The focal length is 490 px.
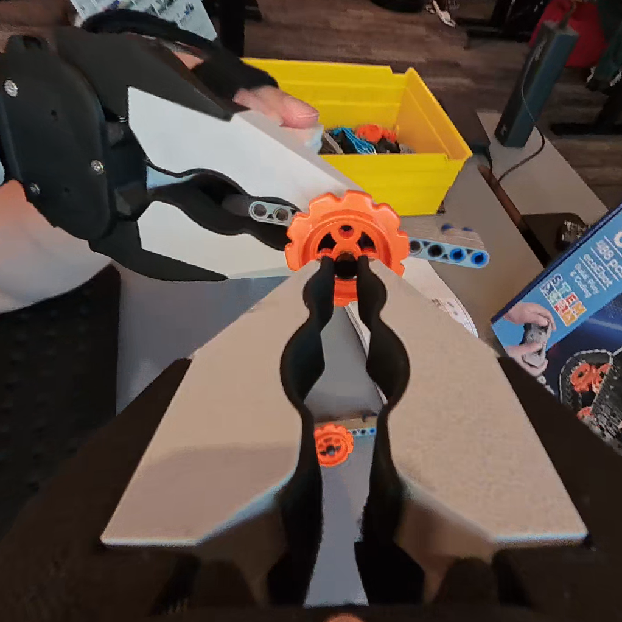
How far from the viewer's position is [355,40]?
8.733 feet

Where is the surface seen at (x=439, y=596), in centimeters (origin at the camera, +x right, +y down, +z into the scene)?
(1.6, 3.4, 5.7)

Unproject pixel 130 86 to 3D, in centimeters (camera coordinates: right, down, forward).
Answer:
(-6.0, -7.7, 17.3)

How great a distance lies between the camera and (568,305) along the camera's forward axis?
428 mm

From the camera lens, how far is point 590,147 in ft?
7.379

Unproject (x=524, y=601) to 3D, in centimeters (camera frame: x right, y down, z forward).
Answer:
(2.6, 3.4, 5.7)

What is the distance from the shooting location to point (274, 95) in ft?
0.621

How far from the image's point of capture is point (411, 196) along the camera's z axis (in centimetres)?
59.9

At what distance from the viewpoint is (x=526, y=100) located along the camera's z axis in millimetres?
713

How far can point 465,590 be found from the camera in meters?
0.057

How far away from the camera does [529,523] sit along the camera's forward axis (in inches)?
2.51

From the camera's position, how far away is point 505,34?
115.84 inches
